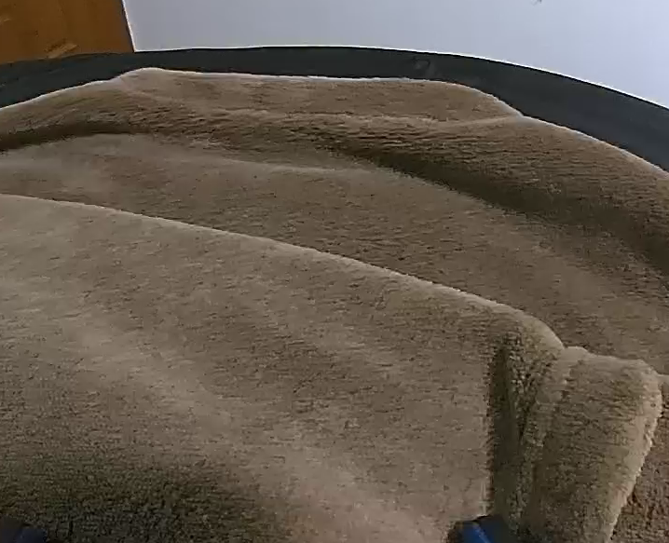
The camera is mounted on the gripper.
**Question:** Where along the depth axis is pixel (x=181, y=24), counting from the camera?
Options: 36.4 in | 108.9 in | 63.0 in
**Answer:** 63.0 in

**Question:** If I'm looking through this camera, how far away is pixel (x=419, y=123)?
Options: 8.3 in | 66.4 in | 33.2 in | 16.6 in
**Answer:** 8.3 in

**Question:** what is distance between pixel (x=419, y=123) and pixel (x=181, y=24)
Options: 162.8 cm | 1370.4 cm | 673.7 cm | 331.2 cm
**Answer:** 162.8 cm

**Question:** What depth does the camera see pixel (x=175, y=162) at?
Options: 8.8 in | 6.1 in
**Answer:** 8.8 in

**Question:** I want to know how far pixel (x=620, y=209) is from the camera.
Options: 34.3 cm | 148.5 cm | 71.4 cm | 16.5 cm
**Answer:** 16.5 cm

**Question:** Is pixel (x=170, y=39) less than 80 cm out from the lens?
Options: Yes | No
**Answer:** No

